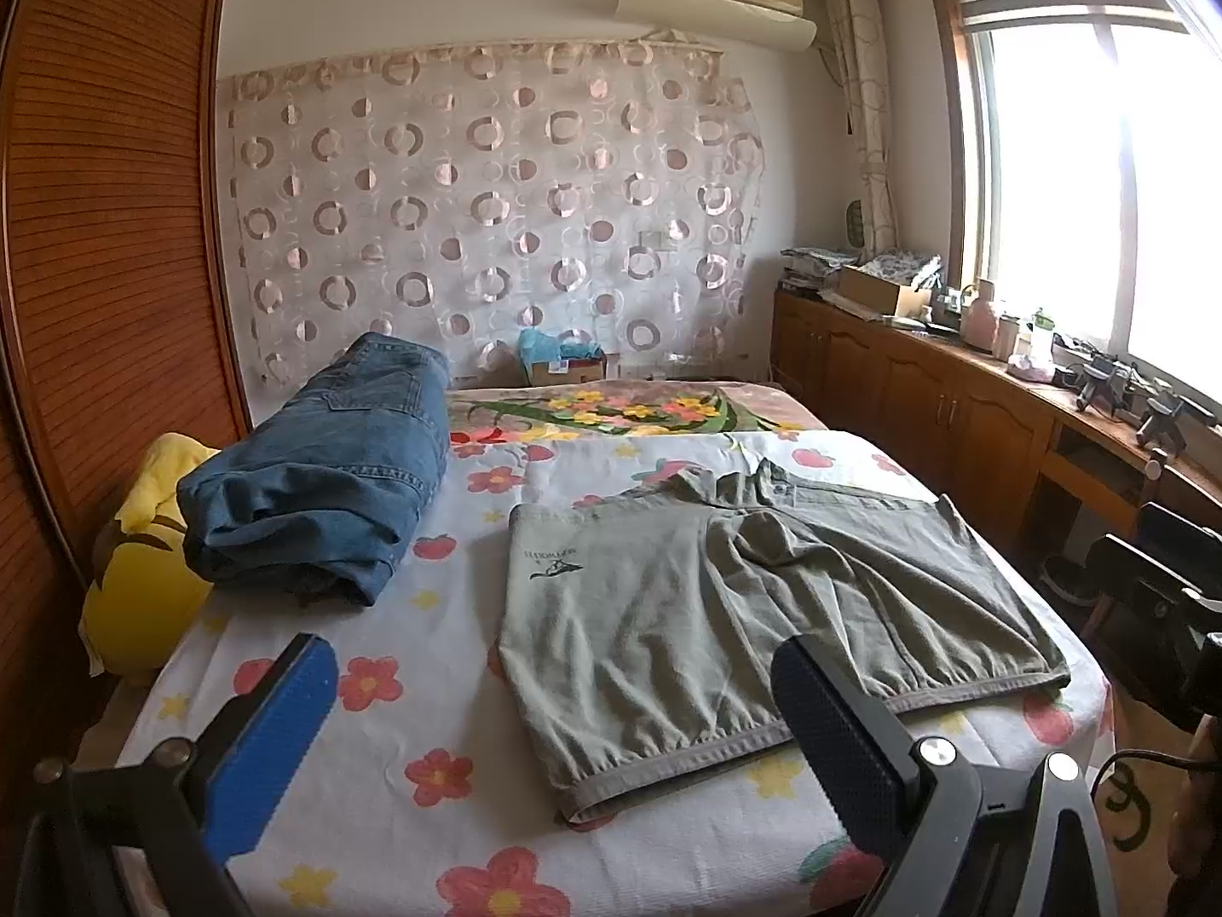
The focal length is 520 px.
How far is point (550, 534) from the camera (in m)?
0.406
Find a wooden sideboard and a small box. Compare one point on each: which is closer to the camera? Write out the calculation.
Wooden sideboard: pixel (1002, 444), depth ≈ 104.0 cm
Small box: pixel (543, 371), depth ≈ 197.7 cm
Comparison: 104.0 < 197.7
Closer to the camera: wooden sideboard
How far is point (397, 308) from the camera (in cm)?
197.3
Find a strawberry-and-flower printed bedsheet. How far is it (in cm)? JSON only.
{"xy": [415, 848], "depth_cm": 19.0}
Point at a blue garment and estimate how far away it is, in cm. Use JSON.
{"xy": [311, 505], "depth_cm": 31.1}
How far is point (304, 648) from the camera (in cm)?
9.6
